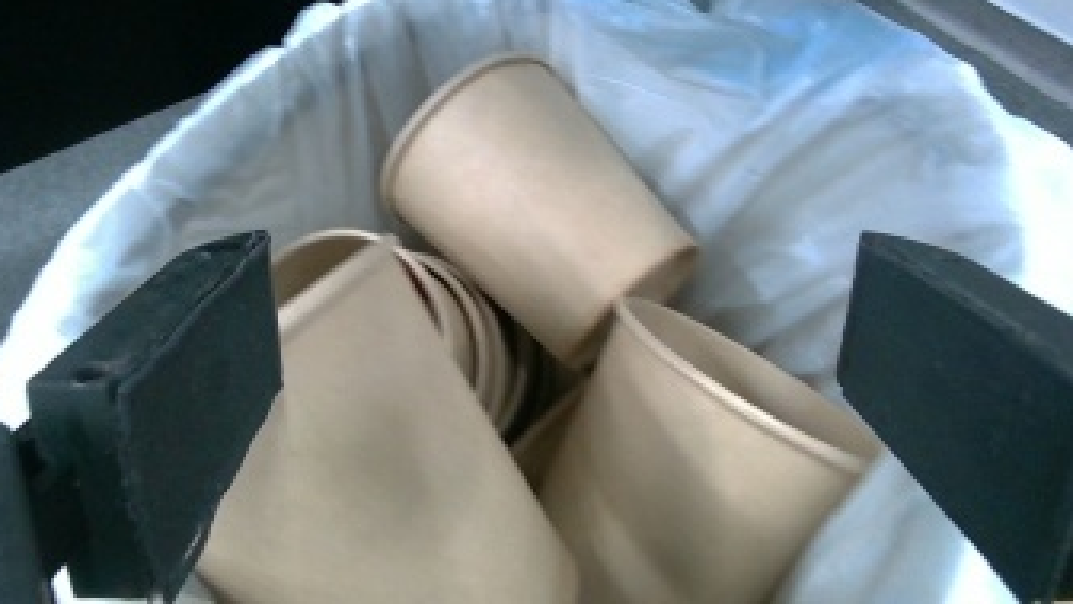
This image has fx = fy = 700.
The cups — how wide is it in reality?

Approx. 3.3 inches.

What's the camera depth reading for the cups?

Approx. 7.8 inches.

